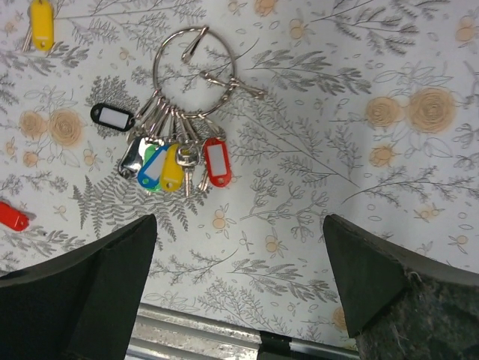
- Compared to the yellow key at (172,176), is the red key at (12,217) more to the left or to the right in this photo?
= left
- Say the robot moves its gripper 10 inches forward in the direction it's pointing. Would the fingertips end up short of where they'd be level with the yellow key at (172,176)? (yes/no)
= no
